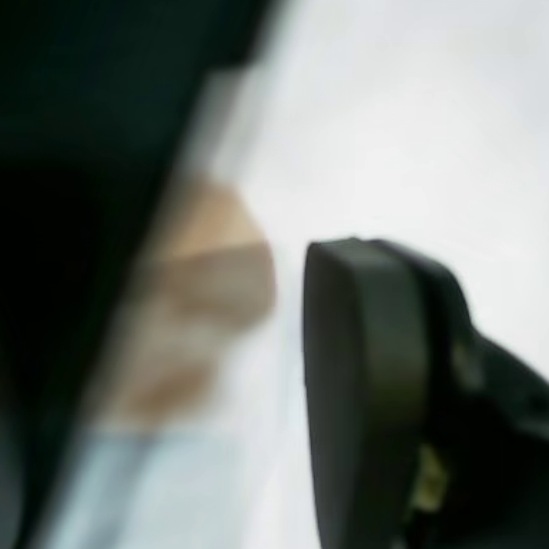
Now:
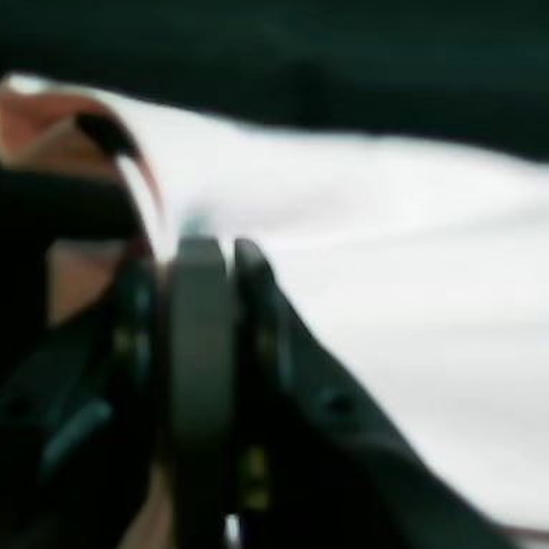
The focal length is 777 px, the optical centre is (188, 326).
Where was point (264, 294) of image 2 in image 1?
on the gripper
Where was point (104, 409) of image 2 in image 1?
on the gripper
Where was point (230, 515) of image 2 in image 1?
on the gripper
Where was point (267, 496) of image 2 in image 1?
on the gripper
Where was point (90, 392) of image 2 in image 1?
on the gripper
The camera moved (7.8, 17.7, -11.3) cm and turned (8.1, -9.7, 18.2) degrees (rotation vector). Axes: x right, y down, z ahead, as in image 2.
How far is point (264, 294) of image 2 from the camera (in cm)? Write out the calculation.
Match in image 1: it moves with the camera, so can't triangulate
Estimated depth ≈ 10.6 cm
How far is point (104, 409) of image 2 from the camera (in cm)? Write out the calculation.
Match in image 1: it moves with the camera, so can't triangulate
Estimated depth ≈ 9.0 cm
